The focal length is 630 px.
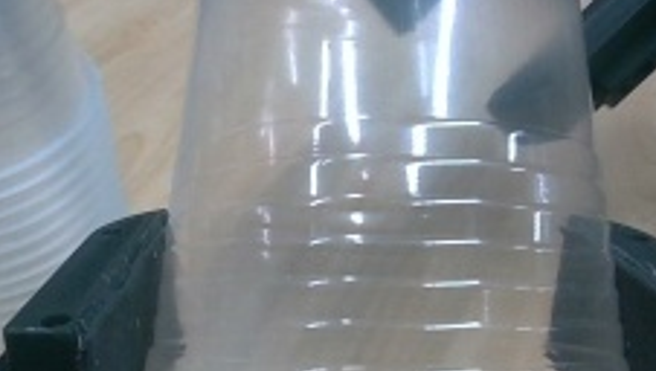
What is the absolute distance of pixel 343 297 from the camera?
7.6 cm

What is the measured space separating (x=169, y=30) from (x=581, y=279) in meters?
0.334

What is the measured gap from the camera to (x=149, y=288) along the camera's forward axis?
0.290 ft

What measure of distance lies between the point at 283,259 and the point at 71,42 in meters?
0.104

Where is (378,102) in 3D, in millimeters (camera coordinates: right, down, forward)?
(7, -11, 84)

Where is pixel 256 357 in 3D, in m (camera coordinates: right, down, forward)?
(-0.009, 0.022, 0.077)

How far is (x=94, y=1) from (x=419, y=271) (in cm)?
37.2

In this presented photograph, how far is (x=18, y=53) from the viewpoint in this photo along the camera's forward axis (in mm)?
134

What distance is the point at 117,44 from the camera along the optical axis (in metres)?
0.355

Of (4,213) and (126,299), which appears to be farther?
(4,213)

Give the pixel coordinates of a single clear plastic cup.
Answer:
(390, 250)

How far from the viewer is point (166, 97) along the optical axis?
1.055 feet

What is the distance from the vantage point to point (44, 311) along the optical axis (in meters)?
0.072

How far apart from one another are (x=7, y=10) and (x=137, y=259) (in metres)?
0.074

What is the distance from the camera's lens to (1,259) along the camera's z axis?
0.147m

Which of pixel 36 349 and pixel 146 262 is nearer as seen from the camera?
pixel 36 349

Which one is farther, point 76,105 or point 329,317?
point 76,105

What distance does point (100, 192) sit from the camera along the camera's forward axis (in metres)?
0.167
